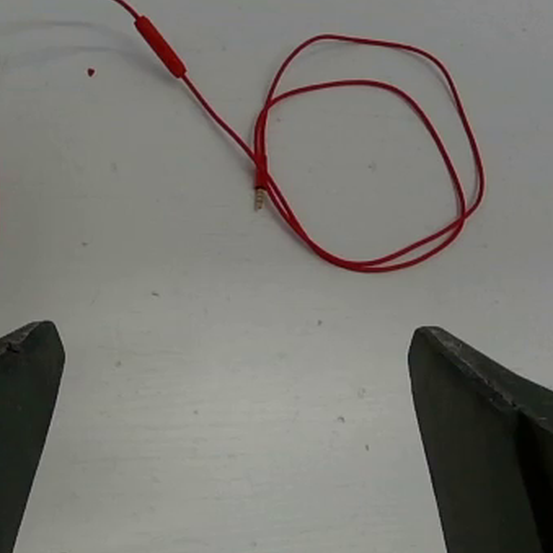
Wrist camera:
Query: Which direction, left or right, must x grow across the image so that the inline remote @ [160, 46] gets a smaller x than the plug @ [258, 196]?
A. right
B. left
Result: A.
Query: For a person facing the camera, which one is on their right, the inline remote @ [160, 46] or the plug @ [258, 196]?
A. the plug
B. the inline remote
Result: B.
